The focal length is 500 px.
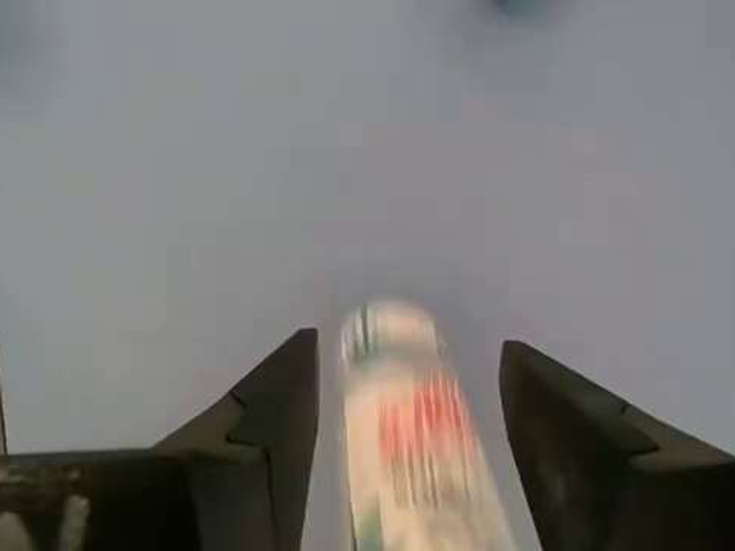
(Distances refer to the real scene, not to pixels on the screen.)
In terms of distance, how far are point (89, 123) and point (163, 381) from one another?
154 mm

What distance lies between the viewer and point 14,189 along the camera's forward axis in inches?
11.30

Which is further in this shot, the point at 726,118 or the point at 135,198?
the point at 135,198

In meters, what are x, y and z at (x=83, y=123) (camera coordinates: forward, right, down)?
(0.284, -0.164, -0.088)

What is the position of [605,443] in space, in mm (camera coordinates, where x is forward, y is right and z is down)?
(66, 32, 22)

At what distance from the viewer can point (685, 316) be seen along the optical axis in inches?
9.46

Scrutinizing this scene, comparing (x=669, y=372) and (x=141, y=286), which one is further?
(x=141, y=286)

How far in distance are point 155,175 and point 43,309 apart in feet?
0.331

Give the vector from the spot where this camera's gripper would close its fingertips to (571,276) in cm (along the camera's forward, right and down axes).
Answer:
(14.0, 9.2, -1.9)

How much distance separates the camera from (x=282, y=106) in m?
0.271

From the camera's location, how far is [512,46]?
0.841ft

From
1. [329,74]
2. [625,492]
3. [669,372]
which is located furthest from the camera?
[329,74]

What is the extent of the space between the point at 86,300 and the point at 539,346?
24.8cm

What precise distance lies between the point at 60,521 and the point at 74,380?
0.932 ft

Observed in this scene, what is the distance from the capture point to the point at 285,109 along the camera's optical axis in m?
0.271

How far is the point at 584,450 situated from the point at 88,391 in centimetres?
28.3

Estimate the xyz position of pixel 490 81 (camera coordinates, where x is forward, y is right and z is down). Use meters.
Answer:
(0.257, 0.064, -0.101)

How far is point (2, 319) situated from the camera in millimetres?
284

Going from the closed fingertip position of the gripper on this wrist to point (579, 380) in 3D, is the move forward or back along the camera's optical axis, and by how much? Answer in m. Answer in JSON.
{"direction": "back", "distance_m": 0.025}

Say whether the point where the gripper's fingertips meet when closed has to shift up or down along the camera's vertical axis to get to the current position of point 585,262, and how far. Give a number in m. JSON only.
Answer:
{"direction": "up", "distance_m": 0.026}

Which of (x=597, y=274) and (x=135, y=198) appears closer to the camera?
(x=597, y=274)

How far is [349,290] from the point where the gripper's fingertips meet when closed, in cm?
15.6

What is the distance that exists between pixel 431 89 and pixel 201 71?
0.129m

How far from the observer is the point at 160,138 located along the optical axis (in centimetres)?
27.9

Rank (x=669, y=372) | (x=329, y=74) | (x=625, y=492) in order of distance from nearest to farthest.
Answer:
1. (x=625, y=492)
2. (x=669, y=372)
3. (x=329, y=74)

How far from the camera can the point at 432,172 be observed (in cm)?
26.0

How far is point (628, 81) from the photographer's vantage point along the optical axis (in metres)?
0.248
